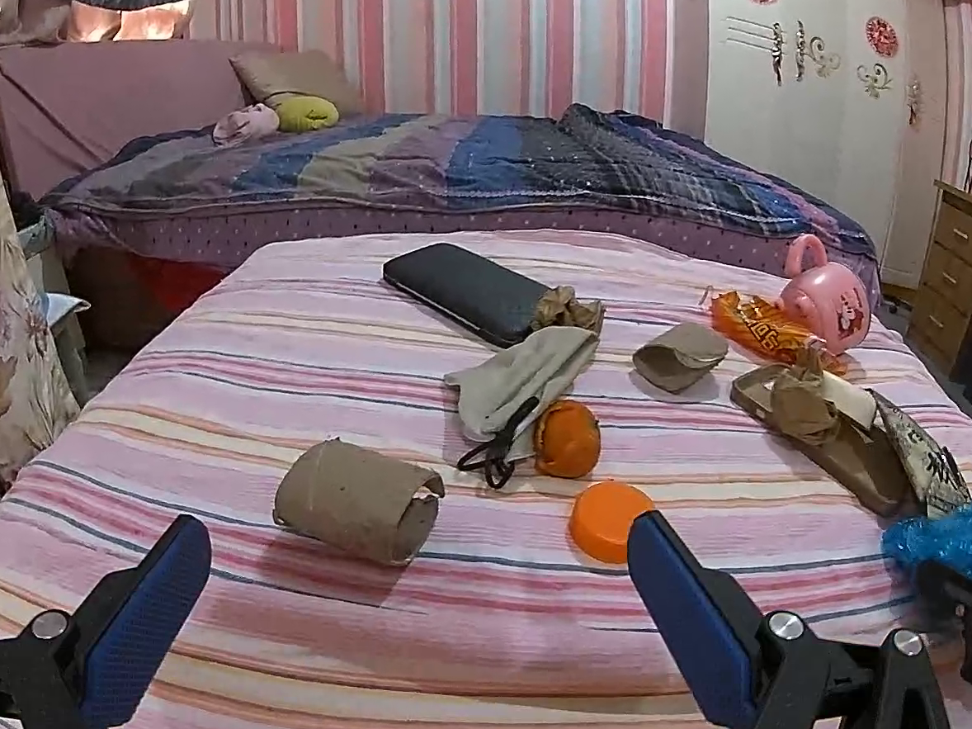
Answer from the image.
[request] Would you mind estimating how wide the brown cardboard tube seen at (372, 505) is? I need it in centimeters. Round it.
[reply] 4 cm
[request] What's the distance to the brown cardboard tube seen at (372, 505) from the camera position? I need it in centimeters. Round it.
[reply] 19 cm
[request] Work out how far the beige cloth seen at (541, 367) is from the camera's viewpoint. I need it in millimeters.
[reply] 256 mm
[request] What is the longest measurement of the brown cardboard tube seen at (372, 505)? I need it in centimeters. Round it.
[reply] 6 cm
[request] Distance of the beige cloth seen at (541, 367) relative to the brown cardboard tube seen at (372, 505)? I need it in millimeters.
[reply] 119 mm
